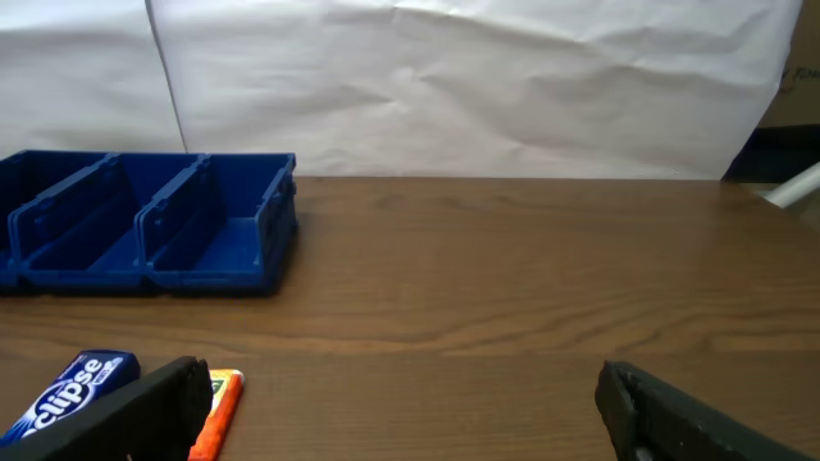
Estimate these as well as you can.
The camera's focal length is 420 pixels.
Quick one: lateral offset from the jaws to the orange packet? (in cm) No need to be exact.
Left 12 cm
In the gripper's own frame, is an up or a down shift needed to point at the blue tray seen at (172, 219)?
Down
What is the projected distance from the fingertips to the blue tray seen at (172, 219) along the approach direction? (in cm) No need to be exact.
25 cm
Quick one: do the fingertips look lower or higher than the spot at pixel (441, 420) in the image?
Higher
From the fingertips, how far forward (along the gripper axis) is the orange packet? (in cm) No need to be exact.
12 cm
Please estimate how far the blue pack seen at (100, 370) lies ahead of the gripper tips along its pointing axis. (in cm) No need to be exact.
12 cm
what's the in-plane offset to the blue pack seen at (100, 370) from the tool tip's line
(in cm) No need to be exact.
Left 20 cm, then down 13 cm
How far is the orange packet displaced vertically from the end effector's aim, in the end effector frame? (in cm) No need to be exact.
Down 14 cm
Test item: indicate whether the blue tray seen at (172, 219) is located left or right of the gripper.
Left
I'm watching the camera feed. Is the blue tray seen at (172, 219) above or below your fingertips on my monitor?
Above
